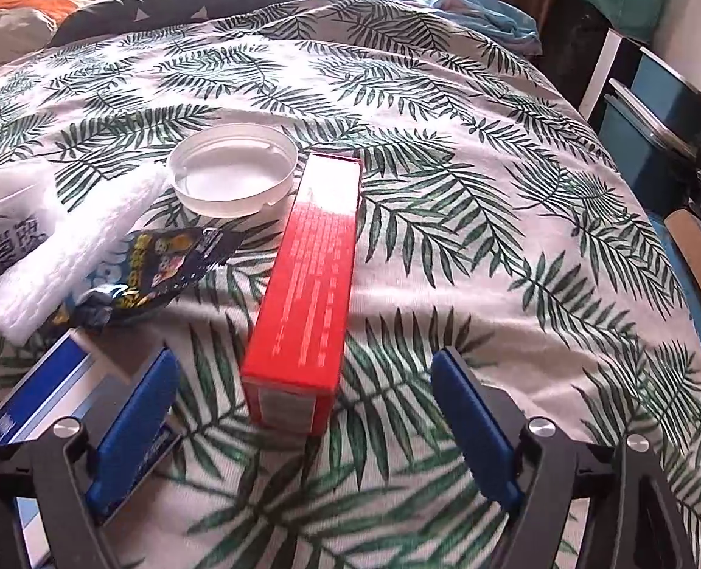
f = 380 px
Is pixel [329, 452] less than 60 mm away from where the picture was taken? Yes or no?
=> No.
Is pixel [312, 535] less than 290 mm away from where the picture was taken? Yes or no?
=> Yes.
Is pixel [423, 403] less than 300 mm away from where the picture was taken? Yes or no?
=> Yes.
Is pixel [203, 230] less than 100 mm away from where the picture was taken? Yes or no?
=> No.
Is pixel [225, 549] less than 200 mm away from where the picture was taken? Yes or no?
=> Yes.
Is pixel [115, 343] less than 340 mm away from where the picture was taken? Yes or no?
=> Yes.
